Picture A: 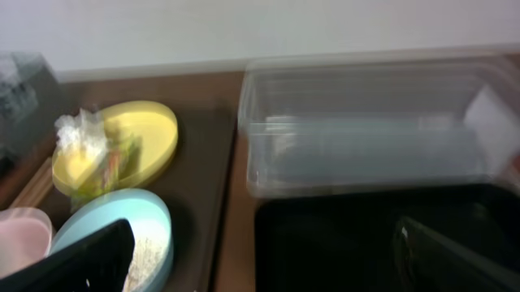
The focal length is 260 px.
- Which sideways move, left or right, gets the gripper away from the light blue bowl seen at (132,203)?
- right
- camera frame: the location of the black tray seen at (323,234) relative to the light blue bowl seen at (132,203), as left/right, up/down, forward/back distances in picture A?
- right: 21.1 cm, then down: 3.2 cm, then back: 0.7 cm
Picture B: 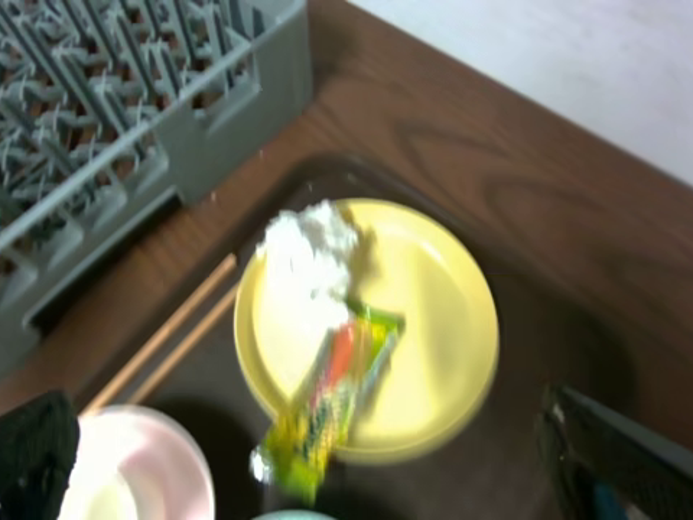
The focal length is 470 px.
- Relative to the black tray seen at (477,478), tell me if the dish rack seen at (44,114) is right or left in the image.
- left
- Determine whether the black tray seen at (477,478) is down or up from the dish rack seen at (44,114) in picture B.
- down
